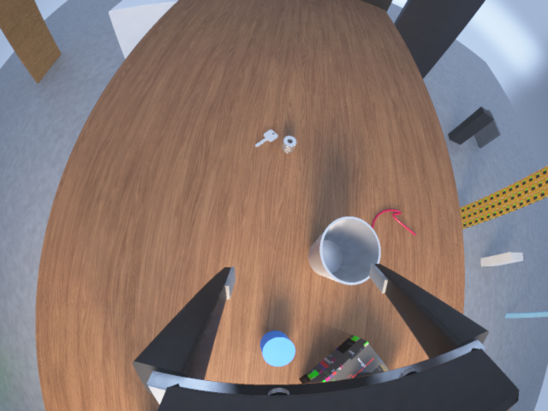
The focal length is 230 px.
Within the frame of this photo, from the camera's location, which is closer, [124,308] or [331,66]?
[124,308]

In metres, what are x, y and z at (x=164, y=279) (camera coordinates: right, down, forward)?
(-0.172, 0.116, 0.322)

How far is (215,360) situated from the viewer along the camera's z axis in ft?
0.964

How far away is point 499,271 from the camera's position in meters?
1.247

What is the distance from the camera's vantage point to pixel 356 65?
0.550 metres

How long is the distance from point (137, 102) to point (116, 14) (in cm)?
92.3

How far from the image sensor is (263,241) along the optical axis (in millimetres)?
364

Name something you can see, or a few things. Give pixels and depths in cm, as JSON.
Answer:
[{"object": "cylinder", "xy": [276, 348], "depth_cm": 27.8}, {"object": "gear", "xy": [288, 144], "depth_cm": 39.9}, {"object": "key", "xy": [268, 138], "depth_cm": 42.0}, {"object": "cup", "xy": [346, 251], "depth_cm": 36.0}]

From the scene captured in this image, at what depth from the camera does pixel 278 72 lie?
48.9 centimetres

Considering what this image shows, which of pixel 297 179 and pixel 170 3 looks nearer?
pixel 297 179

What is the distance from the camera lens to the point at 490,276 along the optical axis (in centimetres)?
121.8

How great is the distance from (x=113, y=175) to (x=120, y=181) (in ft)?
0.075

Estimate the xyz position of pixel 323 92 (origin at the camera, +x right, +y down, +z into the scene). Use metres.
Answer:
(0.115, -0.263, 0.486)

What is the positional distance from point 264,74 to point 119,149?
35.8cm

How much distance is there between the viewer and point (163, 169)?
14.81 inches

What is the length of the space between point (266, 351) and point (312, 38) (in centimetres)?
77.8

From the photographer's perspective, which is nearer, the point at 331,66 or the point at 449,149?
the point at 331,66

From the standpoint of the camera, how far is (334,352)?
31.6 centimetres
